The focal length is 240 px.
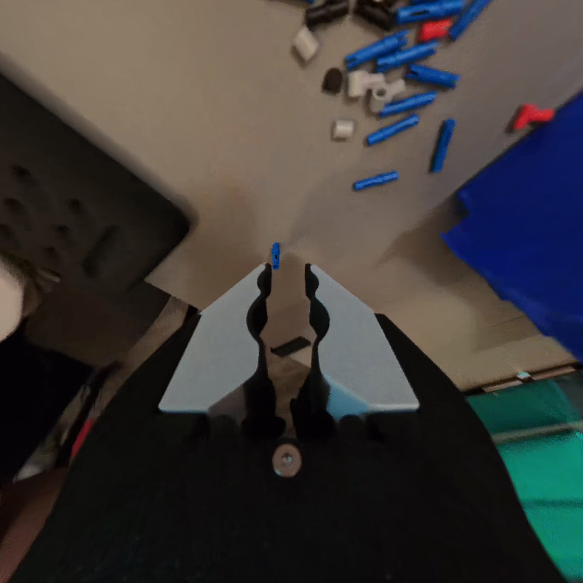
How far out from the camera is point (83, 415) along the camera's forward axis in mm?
1508

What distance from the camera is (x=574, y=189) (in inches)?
3.83

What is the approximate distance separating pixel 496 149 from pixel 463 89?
41 mm

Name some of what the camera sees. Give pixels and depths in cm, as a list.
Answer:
- small blue pin [275, 255]: 16.9 cm

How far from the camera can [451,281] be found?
210 mm

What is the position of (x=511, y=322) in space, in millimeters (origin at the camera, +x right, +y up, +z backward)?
(234, -33, -260)

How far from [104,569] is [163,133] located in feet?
0.506

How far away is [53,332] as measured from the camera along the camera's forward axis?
0.909 ft

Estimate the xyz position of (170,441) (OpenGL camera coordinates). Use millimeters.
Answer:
(-28, -34, -56)

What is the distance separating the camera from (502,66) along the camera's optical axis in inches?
4.25

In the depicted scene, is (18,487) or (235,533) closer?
(235,533)

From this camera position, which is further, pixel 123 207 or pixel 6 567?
pixel 6 567

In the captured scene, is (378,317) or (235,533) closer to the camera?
(235,533)

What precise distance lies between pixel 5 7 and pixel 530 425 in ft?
3.043

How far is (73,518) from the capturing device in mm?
45

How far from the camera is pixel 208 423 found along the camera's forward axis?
6.3cm

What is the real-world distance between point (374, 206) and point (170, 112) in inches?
4.80

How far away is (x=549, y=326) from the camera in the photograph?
16.8cm
